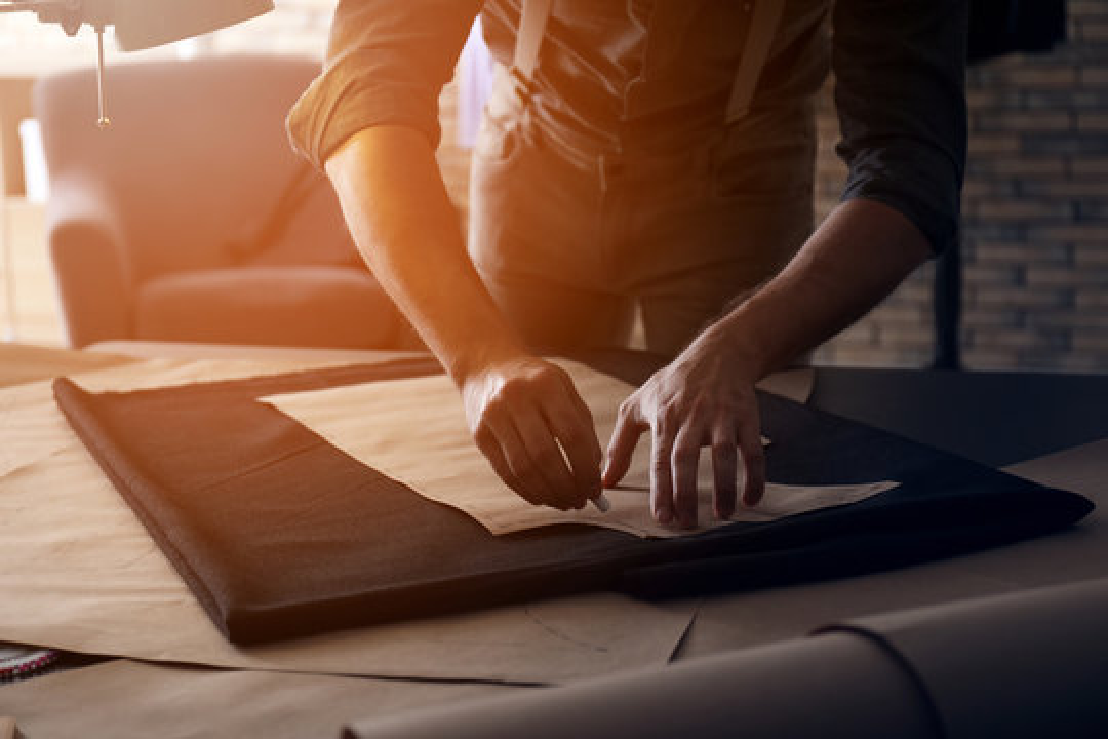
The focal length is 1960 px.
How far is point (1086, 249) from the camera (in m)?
4.549
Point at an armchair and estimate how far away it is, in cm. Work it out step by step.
Position in the image: (200, 212)
Endpoints: (35, 93), (397, 343)
Size in the image = sqrt((397 - 35)^2 + (343 - 93)^2) = 440 px
Actual size: about 88.0 cm
Depth = focal length * actual size / size in the image = 1960 * 88.0 / 440 = 392.0 cm
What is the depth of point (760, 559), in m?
1.190
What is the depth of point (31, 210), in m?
4.916
